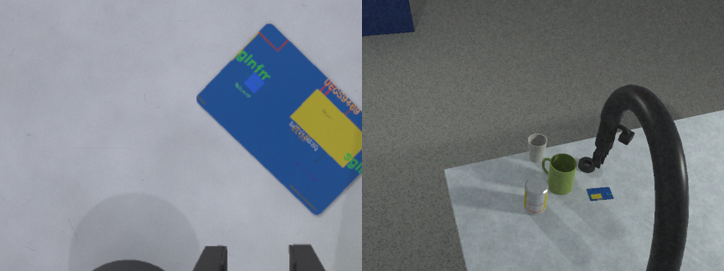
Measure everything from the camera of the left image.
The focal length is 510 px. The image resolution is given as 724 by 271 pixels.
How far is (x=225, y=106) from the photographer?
0.255 meters

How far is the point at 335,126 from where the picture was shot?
24.8cm

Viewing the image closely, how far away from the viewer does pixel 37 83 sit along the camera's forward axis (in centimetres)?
26.9

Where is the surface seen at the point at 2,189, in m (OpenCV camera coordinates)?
(-0.089, 0.027, 0.278)

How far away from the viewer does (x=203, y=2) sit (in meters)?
0.252

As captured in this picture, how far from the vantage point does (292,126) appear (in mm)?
252

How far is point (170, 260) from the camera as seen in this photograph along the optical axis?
0.269 meters

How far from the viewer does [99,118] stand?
26.6 centimetres

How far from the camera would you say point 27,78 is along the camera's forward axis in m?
0.269

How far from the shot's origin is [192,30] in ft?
0.835
